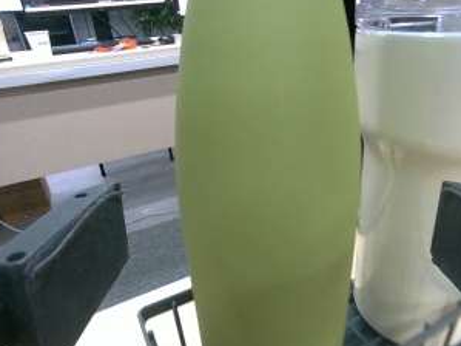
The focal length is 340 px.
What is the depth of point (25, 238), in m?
0.063
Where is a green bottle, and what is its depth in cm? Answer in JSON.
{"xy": [270, 176], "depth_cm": 9.4}
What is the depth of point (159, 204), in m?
1.727
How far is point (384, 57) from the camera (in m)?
0.149
